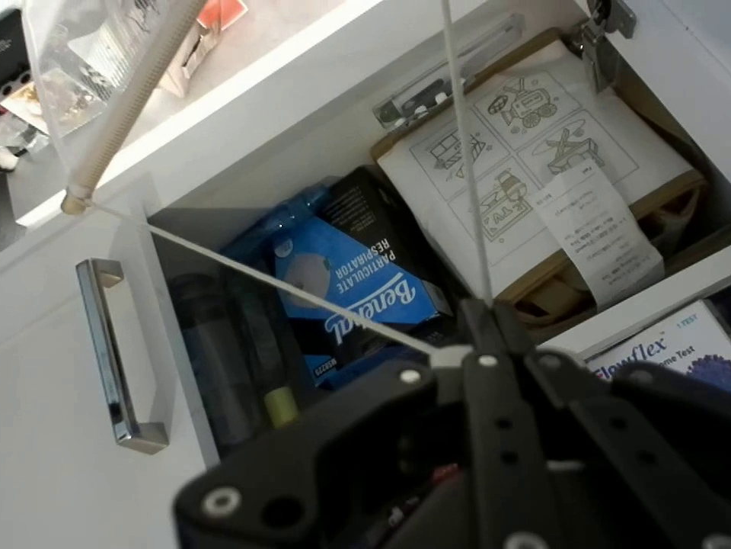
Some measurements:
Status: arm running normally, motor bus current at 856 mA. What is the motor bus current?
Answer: 856 mA
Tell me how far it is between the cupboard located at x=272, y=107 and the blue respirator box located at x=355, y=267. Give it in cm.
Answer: ~15.1 centimetres
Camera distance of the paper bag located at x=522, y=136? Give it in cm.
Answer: Close to 45.2 centimetres.
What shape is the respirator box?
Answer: The respirator box is a rectangular block.
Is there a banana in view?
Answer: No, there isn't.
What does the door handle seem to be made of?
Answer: Shiny metal
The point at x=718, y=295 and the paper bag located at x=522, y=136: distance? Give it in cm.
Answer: About 18.7 centimetres.
